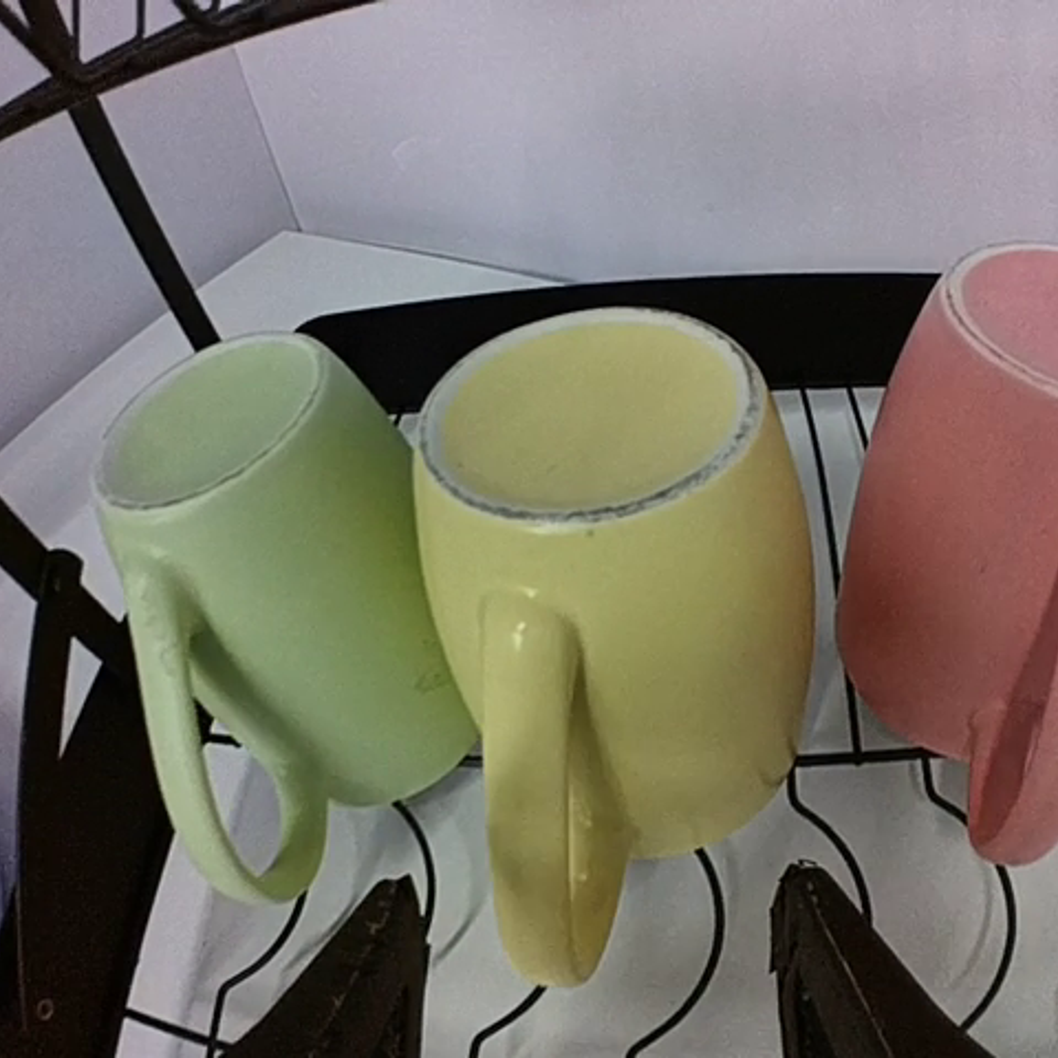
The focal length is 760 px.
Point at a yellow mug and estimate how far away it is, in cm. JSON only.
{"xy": [613, 519], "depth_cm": 10.3}
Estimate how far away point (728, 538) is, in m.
0.110
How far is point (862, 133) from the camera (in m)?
0.267
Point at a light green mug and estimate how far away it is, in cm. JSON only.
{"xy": [252, 479], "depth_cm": 12.4}
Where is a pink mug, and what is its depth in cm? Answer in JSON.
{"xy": [1030, 494], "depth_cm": 11.7}
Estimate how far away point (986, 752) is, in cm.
14.9
